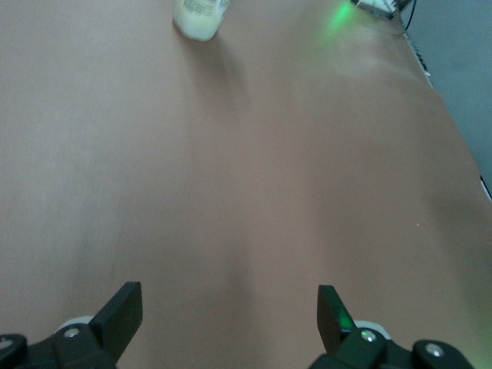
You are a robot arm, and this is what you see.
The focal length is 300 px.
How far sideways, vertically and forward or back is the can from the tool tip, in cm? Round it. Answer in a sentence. In the tool frame, the can is offset from the fingertips by 6 cm to the left, 28 cm up and 28 cm forward.
